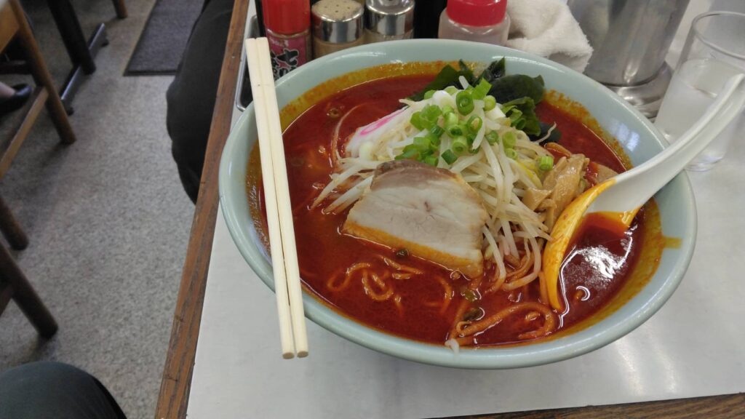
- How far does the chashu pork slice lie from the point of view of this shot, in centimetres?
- 38.1 centimeters
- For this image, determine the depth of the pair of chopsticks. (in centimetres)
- 35.2 centimeters
